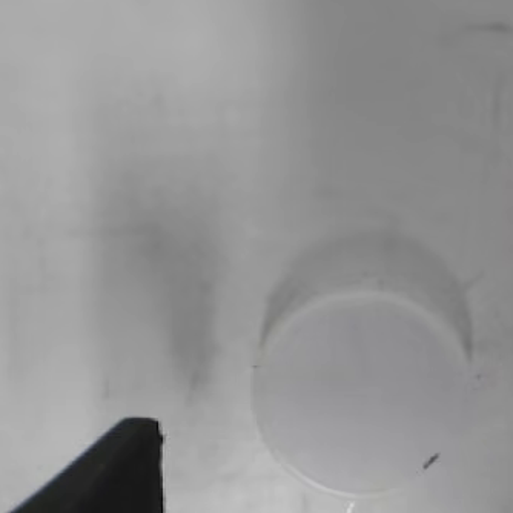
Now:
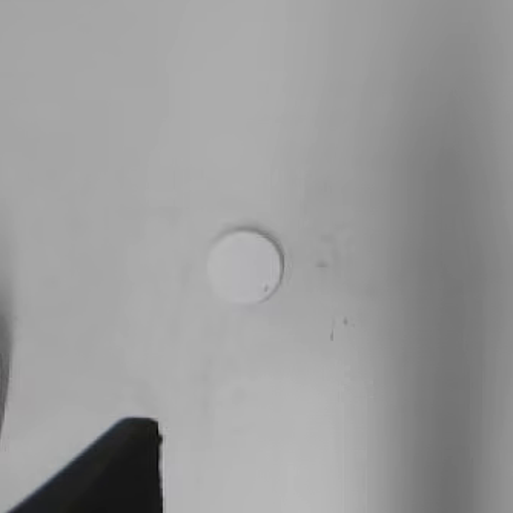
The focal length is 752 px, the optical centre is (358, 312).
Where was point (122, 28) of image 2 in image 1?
out of view
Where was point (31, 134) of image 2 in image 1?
out of view
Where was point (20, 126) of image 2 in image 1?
out of view
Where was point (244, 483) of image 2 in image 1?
out of view
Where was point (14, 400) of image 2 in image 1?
out of view
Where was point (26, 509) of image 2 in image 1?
on the gripper
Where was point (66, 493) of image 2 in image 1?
on the gripper
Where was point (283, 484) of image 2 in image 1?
out of view
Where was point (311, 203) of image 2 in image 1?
out of view
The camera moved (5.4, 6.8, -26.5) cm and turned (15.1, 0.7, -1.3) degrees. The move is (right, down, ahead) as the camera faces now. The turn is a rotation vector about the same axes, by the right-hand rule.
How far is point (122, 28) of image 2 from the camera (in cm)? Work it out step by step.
Match in image 1: out of view, so can't triangulate
Depth ≈ 39.2 cm
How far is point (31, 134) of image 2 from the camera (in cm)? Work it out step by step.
Match in image 1: out of view, so can't triangulate
Depth ≈ 39.1 cm
